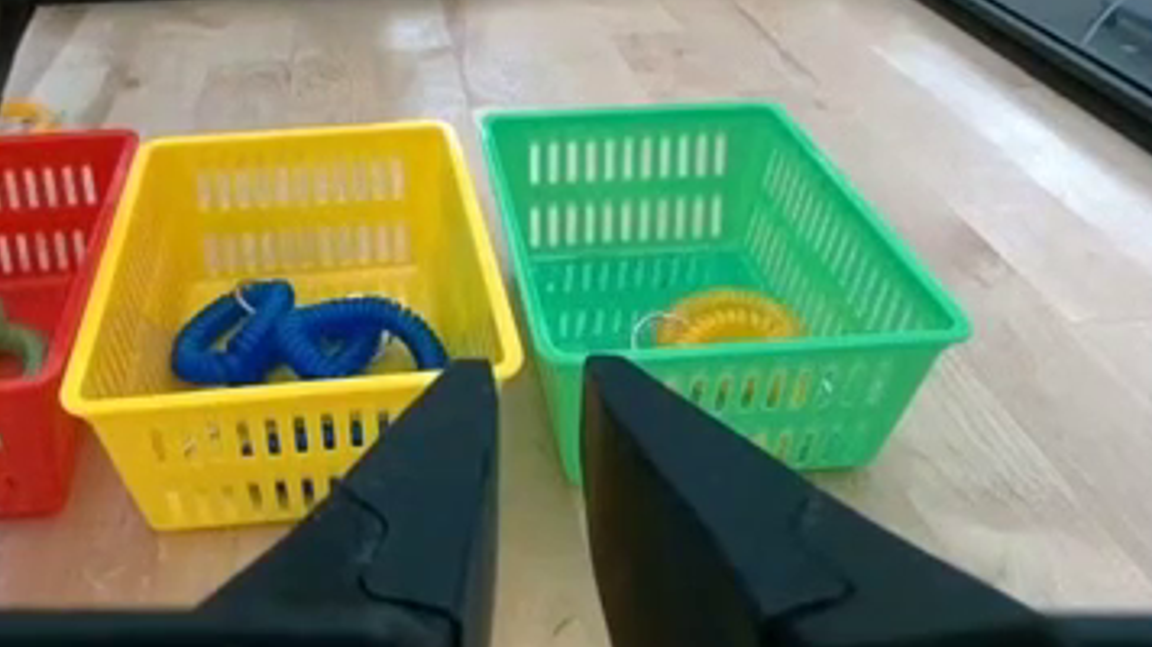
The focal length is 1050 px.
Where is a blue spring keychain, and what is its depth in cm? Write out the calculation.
Pixel: (328, 338)
Opposite edges: (182, 333), (432, 333)
Size in pixels = 432 - 182 = 250 px
Real size ≈ 7.8 cm
Depth = focal length · real size / size in pixels = 1050 · 7.8 / 250 = 32.8 cm
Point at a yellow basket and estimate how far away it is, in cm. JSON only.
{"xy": [334, 211], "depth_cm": 38.0}
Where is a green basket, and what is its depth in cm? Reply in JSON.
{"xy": [664, 198], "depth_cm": 39.0}
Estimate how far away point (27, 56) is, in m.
0.603
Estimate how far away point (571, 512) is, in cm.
28.7
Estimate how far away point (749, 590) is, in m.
0.061
